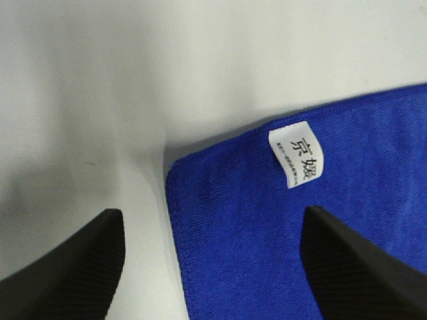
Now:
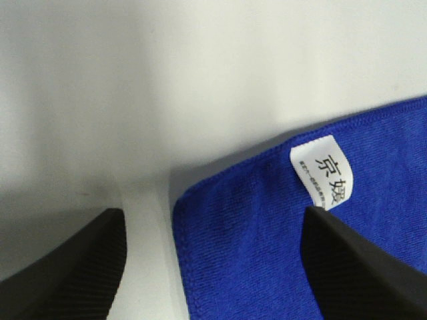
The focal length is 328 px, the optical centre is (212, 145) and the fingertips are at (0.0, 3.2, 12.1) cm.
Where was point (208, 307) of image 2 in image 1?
[196, 264]
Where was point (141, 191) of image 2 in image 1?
[139, 163]
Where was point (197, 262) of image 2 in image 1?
[187, 225]
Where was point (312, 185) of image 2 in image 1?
[286, 163]
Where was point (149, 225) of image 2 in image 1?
[145, 192]
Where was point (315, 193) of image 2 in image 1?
[288, 168]
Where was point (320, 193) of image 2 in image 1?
[293, 168]
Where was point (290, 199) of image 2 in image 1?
[268, 175]
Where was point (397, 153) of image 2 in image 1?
[368, 139]
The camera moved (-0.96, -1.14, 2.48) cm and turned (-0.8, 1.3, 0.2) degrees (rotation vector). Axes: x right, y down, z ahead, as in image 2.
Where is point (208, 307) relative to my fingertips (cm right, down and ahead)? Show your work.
Match in image 1: (196, 264)
Lens distortion: small
With the camera's turn undone = (196, 264) rotated by (0.8, -1.3, -0.2) degrees = (189, 259)
Parallax in y = 259 − 307 = -48 px
Pixels from centre = 259 − 145 = 114 px
Depth = (focal length × move down − pixels from centre × move ahead) / parallax = (328 × (-1.14) − 114 × 2.48) / (-48) = (-373.92 − 282.72) / (-48) = -656.64 / (-48) = 13.7 cm
Right of the camera = (x − centre x) × depth / focal length = (208 − 212) × 13.7 / 328 = -0.2 cm
Down from the camera = (y − centre y) × depth / focal length = (307 − 145) × 13.7 / 328 = 6.8 cm
From the fingertips = (right, down, depth) − fingertips = (-0.2, 6.8, 13.7) − (0.0, 3.2, 12.1) = (-0.2, 3.6, 1.6) cm
Between the fingers? no
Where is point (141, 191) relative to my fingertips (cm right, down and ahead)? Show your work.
Match in image 1: (139, 163)
Lens distortion: small
With the camera's turn undone = (139, 163) rotated by (0.8, -1.3, -0.2) degrees = (131, 159)
Parallax in y = 159 − 191 = -32 px
Pixels from centre = 159 − 145 = 14 px
Depth = (focal length × move down − pixels from centre × move ahead) / parallax = (328 × (-1.14) − 14 × 2.48) / (-32) = (-373.92 − 34.72) / (-32) = -408.64 / (-32) = 12.8 cm
Right of the camera = (x − centre x) × depth / focal length = (141 − 212) × 12.8 / 328 = -2.8 cm
Down from the camera = (y − centre y) × depth / focal length = (191 − 145) × 12.8 / 328 = 1.8 cm
From the fingertips = (right, down, depth) − fingertips = (-2.8, 1.8, 12.8) − (0.0, 3.2, 12.1) = (-2.8, -1.4, 0.7) cm
Between the fingers? maybe
